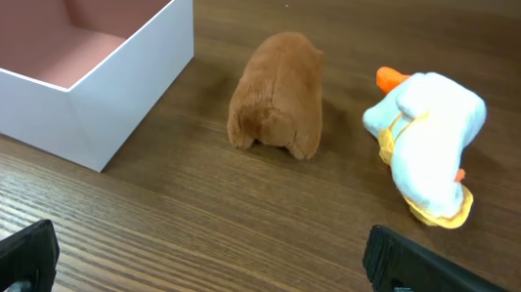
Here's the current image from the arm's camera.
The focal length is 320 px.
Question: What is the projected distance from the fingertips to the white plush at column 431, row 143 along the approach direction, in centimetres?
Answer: ~12.7 centimetres

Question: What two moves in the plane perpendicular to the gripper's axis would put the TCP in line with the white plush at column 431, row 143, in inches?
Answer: right 6.0 inches, down 1.4 inches

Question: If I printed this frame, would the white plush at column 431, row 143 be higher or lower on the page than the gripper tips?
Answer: higher

